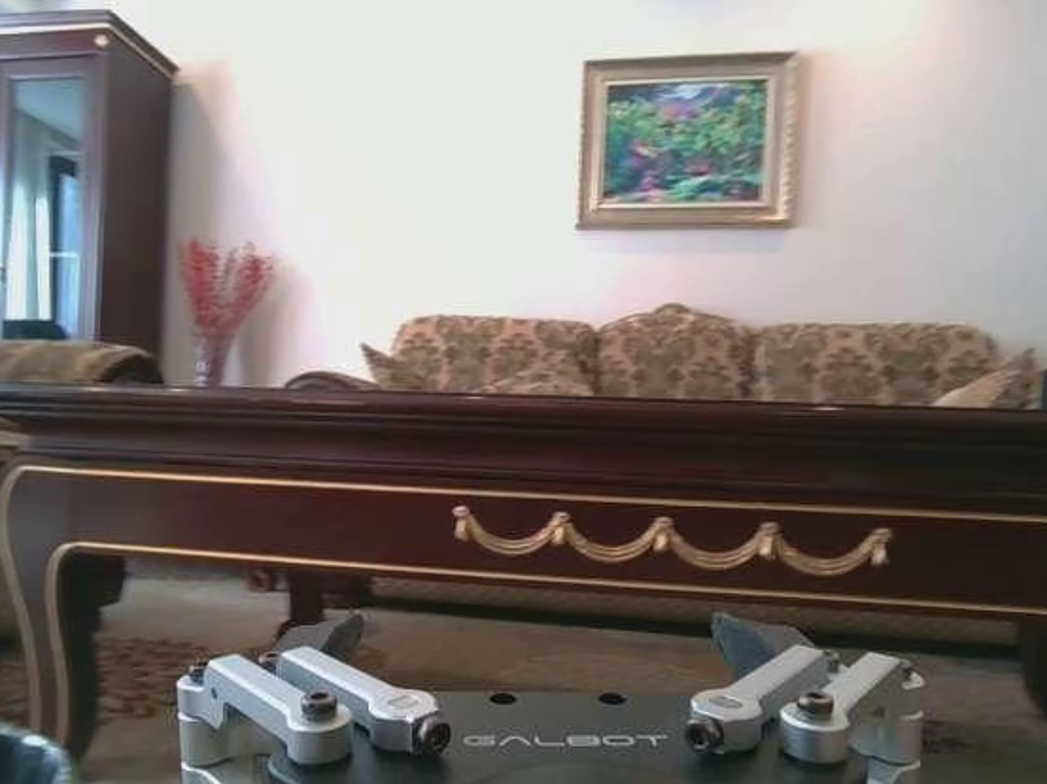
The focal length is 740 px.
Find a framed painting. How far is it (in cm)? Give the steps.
Location: (686, 140)
Edges: (583, 140), (798, 140)
Apparent span = 798 − 583 = 215 px
Physical span ≈ 80.4 cm
Depth = focal length × physical span / apparent span = 740 × 80.4 / 215 = 276.7 cm
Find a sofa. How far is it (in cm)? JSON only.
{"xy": [702, 357], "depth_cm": 252.5}
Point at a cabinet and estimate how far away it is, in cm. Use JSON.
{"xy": [31, 180], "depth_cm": 293.9}
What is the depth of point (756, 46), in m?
2.779
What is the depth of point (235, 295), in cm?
306.1
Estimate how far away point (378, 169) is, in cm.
305.6
